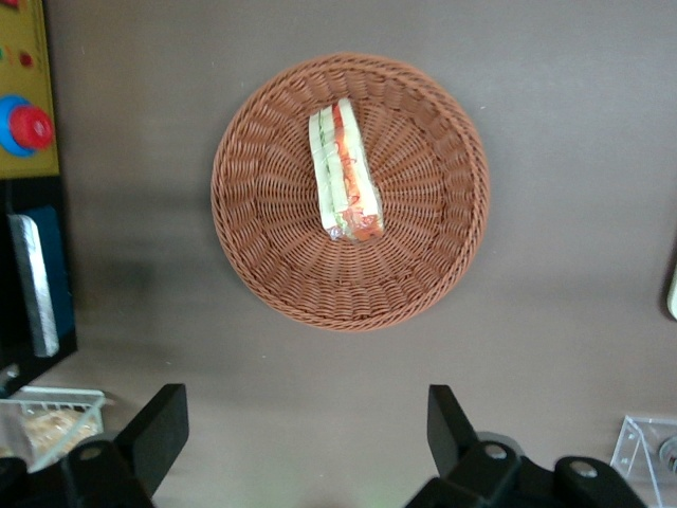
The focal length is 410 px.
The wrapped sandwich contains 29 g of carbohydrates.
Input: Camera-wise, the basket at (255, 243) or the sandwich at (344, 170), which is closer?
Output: The sandwich.
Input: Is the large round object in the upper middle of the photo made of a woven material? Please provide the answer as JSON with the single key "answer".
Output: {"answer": "yes"}
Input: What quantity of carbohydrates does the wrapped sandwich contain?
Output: The wrapped sandwich contains 29 g of carbohydrates.
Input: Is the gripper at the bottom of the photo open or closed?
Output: The gripper is open.
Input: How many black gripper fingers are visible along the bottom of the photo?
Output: Two black gripper fingers are visible.
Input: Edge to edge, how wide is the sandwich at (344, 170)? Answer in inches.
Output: Around 2.1in.
